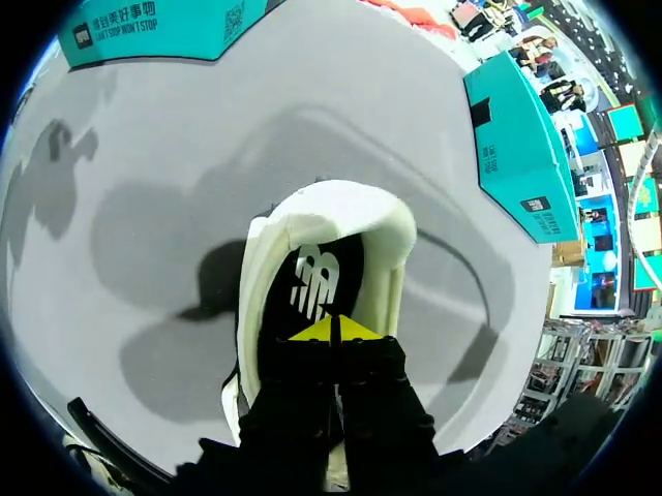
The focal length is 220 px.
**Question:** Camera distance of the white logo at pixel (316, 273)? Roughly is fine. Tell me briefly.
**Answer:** It's about 14 cm away.

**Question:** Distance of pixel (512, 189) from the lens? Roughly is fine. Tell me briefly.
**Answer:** Roughly 25 cm from the viewpoint.

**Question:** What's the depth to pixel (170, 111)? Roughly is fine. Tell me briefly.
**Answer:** It's roughly 14 cm from the lens.

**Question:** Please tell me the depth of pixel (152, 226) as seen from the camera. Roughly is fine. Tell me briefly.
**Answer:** Looks like 14 cm.

